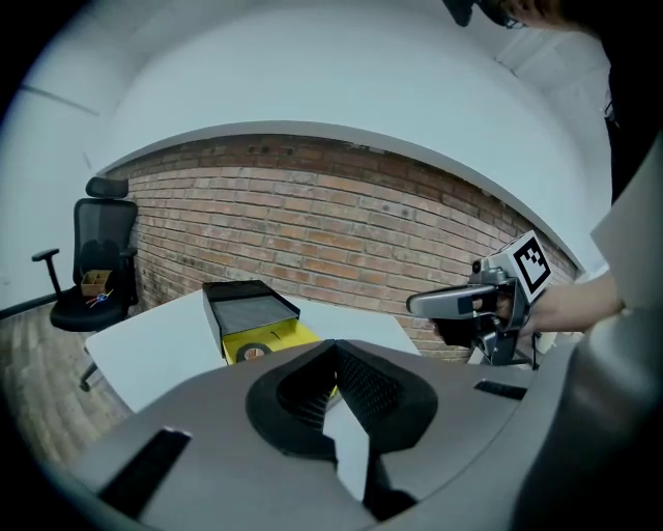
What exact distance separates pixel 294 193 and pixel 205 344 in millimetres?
599

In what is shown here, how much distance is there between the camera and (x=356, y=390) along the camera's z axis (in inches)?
3.00

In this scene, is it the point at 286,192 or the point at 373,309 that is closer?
the point at 286,192

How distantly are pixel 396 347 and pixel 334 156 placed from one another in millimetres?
754

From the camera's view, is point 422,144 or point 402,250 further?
point 402,250

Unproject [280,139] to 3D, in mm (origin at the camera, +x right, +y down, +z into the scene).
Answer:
(-235, -562, 572)

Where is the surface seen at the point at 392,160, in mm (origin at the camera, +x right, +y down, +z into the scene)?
(254, -449, 575)

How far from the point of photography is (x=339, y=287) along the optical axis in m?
0.658

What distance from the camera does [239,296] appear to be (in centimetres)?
40.4

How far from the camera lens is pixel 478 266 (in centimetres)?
17.6

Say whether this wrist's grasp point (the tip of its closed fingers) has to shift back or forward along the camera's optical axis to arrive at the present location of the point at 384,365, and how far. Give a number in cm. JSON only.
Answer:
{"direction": "back", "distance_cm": 4.3}

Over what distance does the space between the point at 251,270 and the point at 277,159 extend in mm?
506

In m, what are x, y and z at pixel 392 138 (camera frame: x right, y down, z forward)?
(0.210, -0.448, 0.447)

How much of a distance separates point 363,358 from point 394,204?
651mm

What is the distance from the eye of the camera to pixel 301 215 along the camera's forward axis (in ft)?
2.038

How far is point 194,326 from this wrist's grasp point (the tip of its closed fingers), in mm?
437

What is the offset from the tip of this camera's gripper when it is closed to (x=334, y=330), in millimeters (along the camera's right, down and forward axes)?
(-4, 157, 371)

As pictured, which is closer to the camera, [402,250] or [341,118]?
[341,118]

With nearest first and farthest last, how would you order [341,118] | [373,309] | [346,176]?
[341,118] < [346,176] < [373,309]

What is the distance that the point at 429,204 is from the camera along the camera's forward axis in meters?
0.598

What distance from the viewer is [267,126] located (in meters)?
0.468

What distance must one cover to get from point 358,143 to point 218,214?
2.290ft

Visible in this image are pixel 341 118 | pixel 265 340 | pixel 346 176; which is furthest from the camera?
pixel 346 176

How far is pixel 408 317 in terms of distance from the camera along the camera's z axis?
668 millimetres

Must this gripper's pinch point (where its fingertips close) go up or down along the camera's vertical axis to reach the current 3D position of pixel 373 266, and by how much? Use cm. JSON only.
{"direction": "up", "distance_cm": 4.9}

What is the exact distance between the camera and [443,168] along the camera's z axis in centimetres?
52.1

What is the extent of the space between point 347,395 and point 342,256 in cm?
56.8
